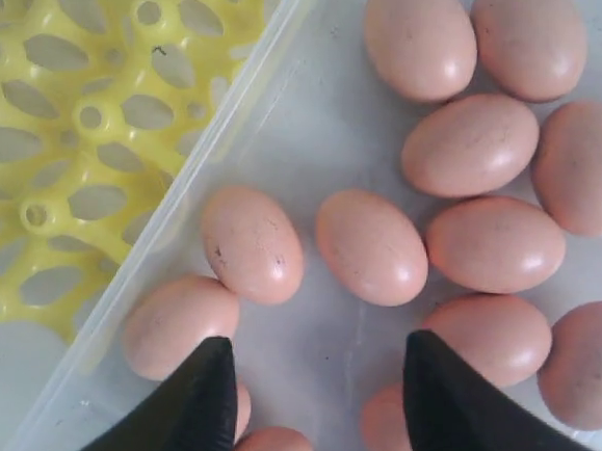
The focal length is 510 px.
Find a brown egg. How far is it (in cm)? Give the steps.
Pixel: (474, 144)
Edge pixels: (455, 102), (485, 192)
Span in the image = sqrt((485 - 455)^2 + (192 - 102)^2) = 95 px
Physical span ≈ 4.1 cm
Distance = focal length * physical span / span in the image = 510 * 4.1 / 95 = 22.0 cm
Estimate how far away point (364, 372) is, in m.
0.274
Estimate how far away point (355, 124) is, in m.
0.260
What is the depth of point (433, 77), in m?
0.220
